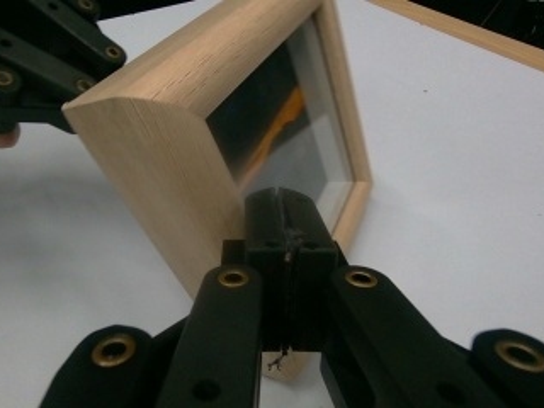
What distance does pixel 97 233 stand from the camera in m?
0.20

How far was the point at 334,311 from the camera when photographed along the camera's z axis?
0.232 feet

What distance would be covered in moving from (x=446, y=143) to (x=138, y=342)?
0.26 meters

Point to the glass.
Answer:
[288,135]

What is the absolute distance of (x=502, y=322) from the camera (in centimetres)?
17.5

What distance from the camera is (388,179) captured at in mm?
237

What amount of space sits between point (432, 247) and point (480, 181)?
0.227 feet

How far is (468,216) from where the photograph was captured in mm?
219

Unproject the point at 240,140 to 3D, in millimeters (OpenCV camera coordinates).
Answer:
(-10, -19, 113)

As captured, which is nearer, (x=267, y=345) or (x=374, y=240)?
(x=267, y=345)

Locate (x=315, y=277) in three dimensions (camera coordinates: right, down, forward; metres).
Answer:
(0.009, 0.015, 0.078)

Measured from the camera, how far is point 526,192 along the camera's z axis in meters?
0.23

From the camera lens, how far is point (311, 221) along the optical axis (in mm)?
89

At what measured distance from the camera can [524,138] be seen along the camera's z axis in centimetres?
27.3

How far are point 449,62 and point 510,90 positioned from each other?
0.195ft

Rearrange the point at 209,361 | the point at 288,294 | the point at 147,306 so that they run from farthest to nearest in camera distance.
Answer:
the point at 147,306, the point at 288,294, the point at 209,361

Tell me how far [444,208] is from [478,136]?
0.08 meters

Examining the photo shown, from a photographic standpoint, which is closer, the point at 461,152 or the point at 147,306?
the point at 147,306
